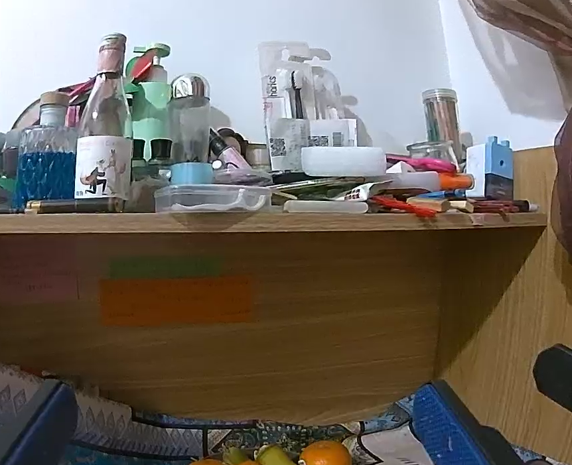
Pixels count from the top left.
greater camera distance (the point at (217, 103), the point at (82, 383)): point at (217, 103)
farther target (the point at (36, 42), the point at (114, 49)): point at (36, 42)
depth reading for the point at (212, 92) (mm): 540
